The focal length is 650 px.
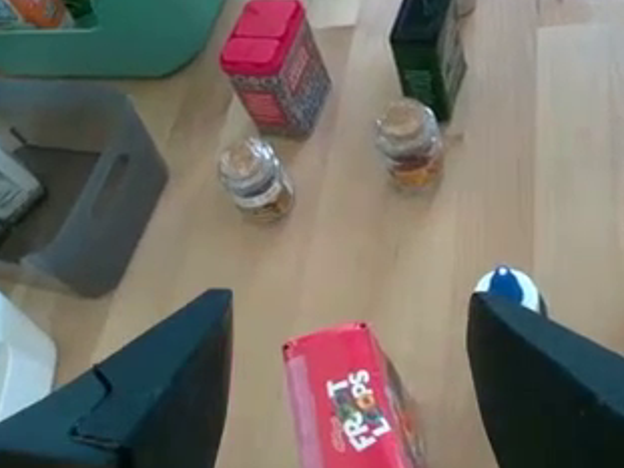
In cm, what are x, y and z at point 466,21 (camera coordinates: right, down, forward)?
(11.9, -16.5, 50.0)

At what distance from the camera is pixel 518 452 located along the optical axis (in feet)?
0.291

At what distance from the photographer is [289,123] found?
470mm

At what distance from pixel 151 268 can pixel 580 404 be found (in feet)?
1.385

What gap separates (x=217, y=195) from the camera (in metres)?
0.484

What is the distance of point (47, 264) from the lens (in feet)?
1.345

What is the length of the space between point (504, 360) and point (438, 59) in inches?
13.52

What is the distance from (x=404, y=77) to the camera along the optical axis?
42.5 cm

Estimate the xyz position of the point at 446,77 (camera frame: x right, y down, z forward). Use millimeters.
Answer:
(88, -104, 428)

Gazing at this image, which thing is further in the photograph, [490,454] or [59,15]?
[59,15]

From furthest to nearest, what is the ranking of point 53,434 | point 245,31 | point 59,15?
1. point 59,15
2. point 245,31
3. point 53,434

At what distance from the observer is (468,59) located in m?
0.480

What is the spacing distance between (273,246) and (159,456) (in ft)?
1.248

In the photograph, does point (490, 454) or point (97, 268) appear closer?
point (490, 454)

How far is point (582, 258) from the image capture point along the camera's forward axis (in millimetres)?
385

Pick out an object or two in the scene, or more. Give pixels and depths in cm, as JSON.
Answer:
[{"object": "dark green tin", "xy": [430, 45], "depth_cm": 39.4}, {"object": "red tin", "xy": [273, 65], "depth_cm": 42.3}, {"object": "red box", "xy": [356, 438], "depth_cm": 24.4}]

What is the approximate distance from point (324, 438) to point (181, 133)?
0.340m

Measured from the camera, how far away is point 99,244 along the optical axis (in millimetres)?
436
